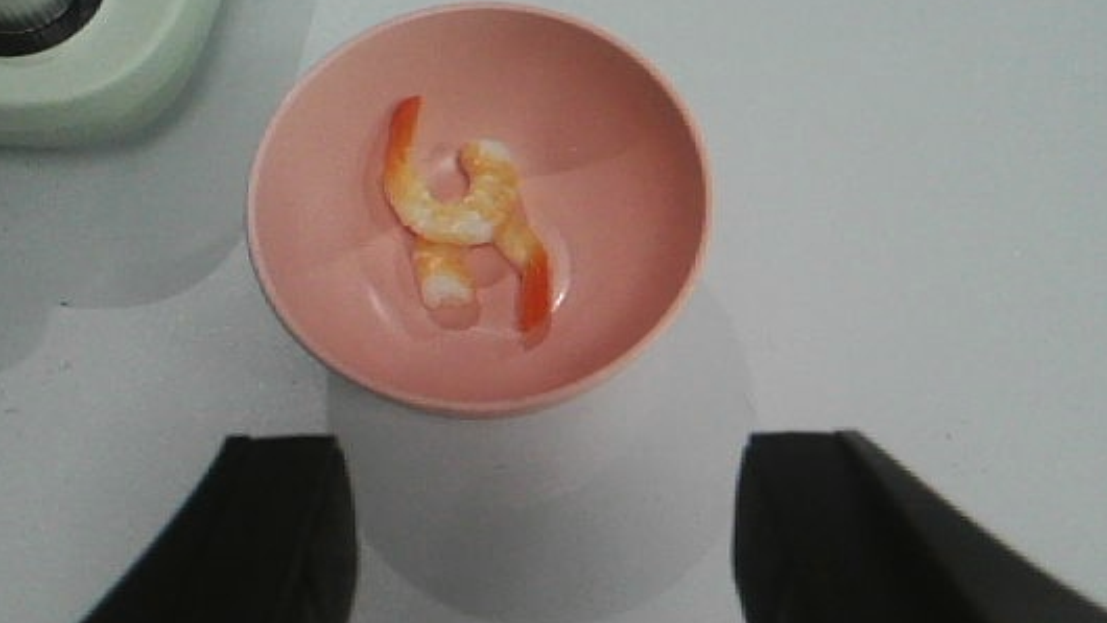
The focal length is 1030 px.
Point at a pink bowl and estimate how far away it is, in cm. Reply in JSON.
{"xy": [598, 132], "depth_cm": 33.8}
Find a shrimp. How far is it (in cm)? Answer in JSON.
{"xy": [454, 222], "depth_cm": 33.4}
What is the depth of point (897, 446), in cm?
32.2
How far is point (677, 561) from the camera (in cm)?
30.8
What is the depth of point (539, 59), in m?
0.334
